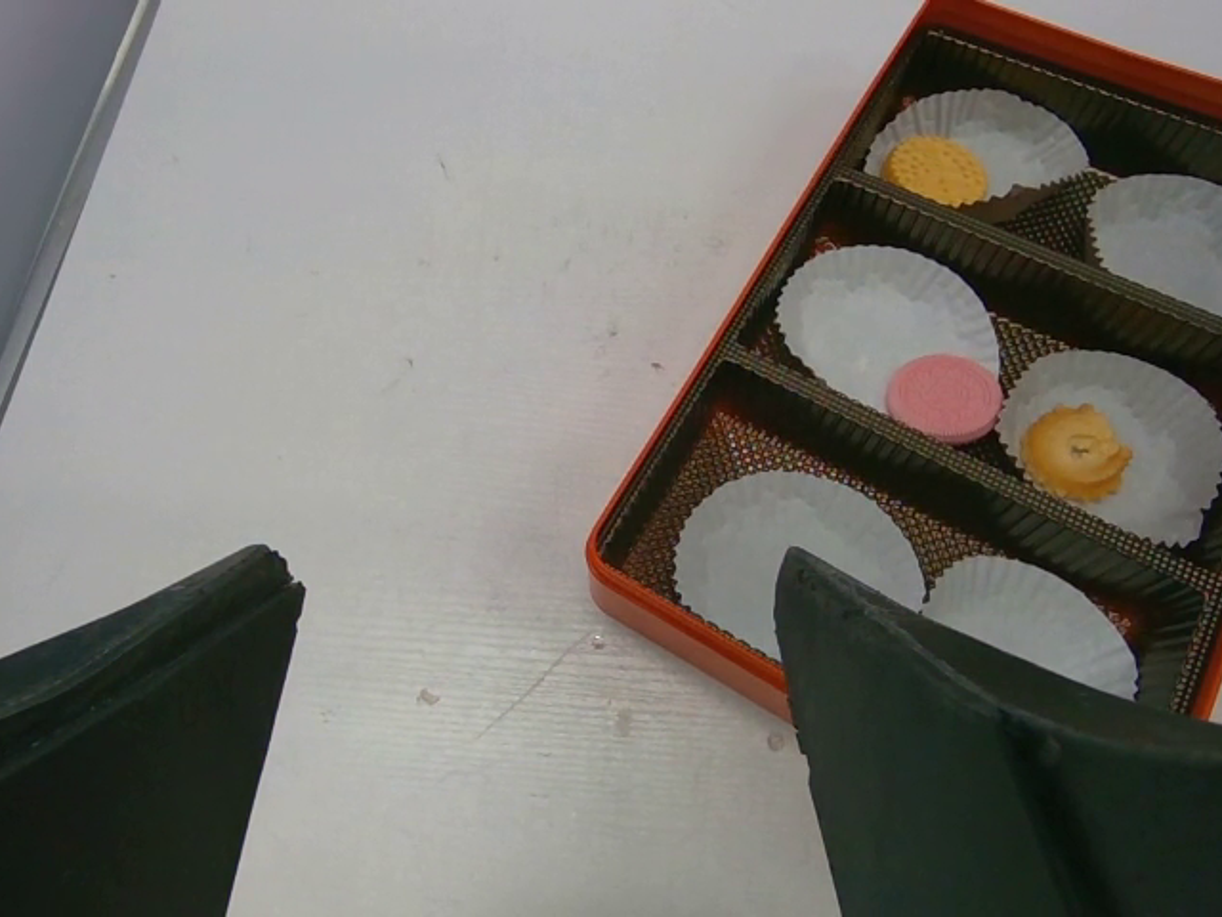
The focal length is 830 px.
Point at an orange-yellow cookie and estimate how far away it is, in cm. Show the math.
Location: (932, 167)
Edge pixels: (892, 149), (985, 189)
Size in the image = sqrt((985 - 892)^2 + (189 - 149)^2) = 101 px
True size ≈ 4.7 cm
Distance = focal length * true size / size in the image = 830 * 4.7 / 101 = 38.6 cm
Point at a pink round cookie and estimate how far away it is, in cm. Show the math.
Location: (944, 396)
Edge pixels: (897, 371), (995, 419)
Size in the image = sqrt((995 - 897)^2 + (419 - 371)^2) = 109 px
True size ≈ 4.3 cm
Distance = focal length * true size / size in the image = 830 * 4.3 / 109 = 32.7 cm
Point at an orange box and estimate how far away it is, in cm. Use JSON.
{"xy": [1158, 119], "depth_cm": 36.5}
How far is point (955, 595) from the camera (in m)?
0.316
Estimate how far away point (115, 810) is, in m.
0.091
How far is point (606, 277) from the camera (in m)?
0.401
